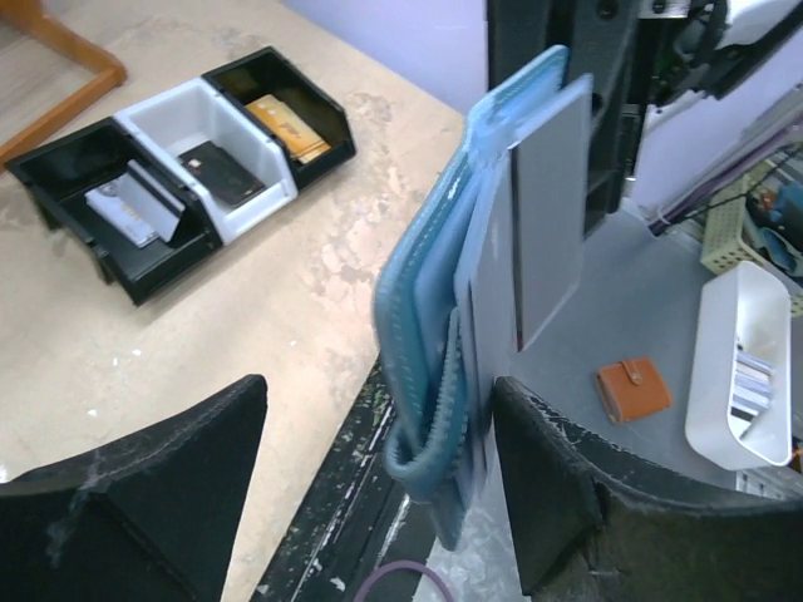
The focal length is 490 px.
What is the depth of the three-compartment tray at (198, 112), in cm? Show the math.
Actual size ≈ 19.2 cm
Edge pixels: (148, 99), (240, 234)
Size in the image = √((240 - 148)² + (234 - 99)²) = 163 px
Distance = focal length × actual size / size in the image = 490 × 19.2 / 163 = 57.7 cm
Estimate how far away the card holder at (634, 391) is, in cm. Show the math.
Actual size ≈ 8.1 cm
Edge pixels: (624, 360), (643, 416)
Size in the image = √((643 - 624)² + (416 - 360)²) = 59 px
Distance = focal length × actual size / size in the image = 490 × 8.1 / 59 = 67.3 cm
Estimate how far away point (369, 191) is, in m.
0.717
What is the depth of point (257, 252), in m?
0.614
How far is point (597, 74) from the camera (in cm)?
18.5
